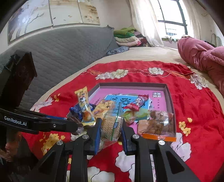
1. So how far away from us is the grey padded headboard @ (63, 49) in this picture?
The grey padded headboard @ (63, 49) sits 25.9 in from the camera.
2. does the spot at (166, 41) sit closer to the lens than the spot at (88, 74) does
No
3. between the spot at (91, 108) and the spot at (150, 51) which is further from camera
Looking at the spot at (91, 108) and the spot at (150, 51), the one further back is the spot at (150, 51).
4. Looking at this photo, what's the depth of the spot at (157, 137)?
The camera is separated from the spot at (157, 137) by 5.0 in.
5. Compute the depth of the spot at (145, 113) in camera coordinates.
Looking through the camera, the spot at (145, 113) is about 8.0 in away.
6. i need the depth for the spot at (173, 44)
The spot at (173, 44) has a depth from the camera of 67.8 in.
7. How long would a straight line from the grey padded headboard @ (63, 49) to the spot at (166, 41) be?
Between the grey padded headboard @ (63, 49) and the spot at (166, 41), the distance is 109.1 in.
